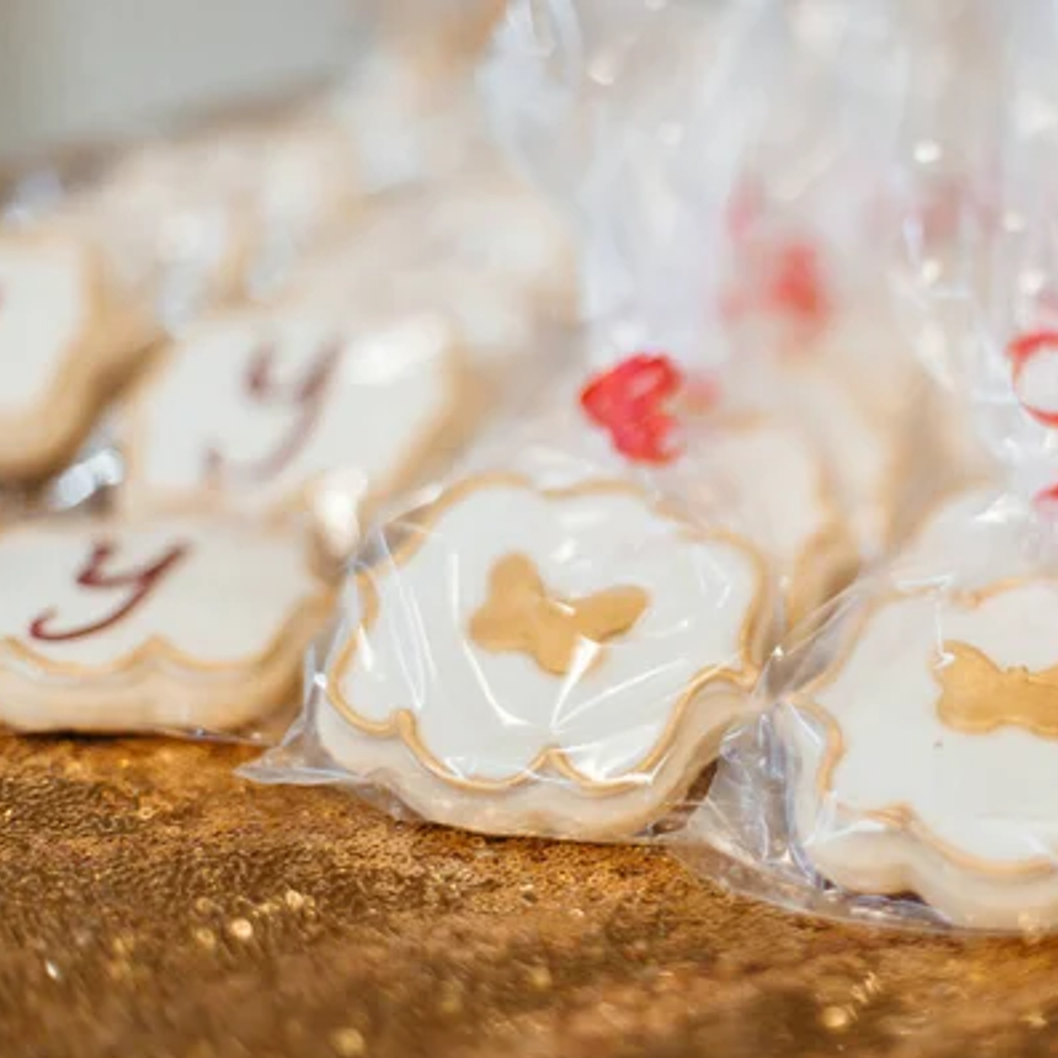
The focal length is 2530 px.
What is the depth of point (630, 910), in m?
0.396
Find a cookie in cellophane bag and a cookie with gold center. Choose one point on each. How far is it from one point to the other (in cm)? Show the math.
Cookie in cellophane bag: pixel (990, 739), depth ≈ 39.6 cm
Cookie with gold center: pixel (544, 656), depth ≈ 42.0 cm
Offset in the image plane ≈ 7.3 cm
Depth offset = 42.0 − 39.6 = 2.4 cm
Straight-line distance = √(offset in the image plane² + depth offset²) = √(7.3² + 2.4²) = 7.7 cm
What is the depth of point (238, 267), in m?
0.604
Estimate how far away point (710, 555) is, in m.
0.436
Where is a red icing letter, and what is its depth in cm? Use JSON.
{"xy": [110, 582], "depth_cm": 45.5}
